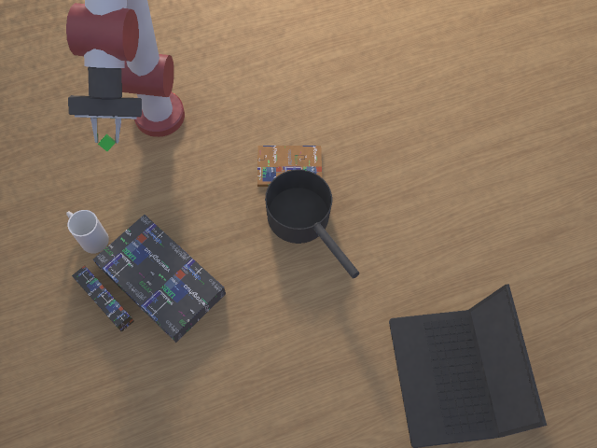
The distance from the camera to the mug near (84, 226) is 160 cm.
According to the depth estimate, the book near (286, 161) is 171 cm from the camera.
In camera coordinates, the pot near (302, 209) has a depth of 167 cm.
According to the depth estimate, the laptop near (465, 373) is 148 cm from the camera.
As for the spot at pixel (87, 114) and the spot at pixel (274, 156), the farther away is the spot at pixel (274, 156).
